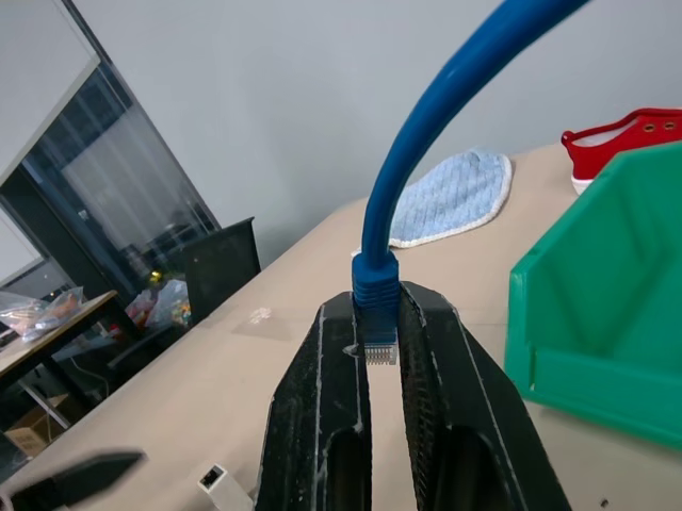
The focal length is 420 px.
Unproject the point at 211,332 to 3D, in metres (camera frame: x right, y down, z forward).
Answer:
(-0.182, 0.115, 0.623)

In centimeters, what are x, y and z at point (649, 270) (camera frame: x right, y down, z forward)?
(18.2, 0.9, 23.8)

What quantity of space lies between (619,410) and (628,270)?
10.6cm

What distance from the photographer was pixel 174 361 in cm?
59.8

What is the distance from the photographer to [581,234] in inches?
8.50

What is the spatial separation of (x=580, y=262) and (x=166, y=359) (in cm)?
57.8

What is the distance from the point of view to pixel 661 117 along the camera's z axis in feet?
1.11

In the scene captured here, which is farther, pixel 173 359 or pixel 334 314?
pixel 173 359

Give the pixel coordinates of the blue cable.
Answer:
(425, 139)

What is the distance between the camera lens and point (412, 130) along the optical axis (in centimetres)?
6.5

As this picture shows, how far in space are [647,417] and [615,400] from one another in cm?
1.1

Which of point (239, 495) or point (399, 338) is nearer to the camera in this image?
point (399, 338)

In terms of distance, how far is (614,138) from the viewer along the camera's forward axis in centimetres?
36.2

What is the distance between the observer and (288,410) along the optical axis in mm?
62

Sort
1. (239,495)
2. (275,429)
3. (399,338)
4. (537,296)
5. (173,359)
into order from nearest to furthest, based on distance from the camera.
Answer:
(275,429), (399,338), (537,296), (239,495), (173,359)

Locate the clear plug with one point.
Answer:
(376,349)

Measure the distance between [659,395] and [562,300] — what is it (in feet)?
0.20

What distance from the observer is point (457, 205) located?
0.51m

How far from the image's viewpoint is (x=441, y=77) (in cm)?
6.1
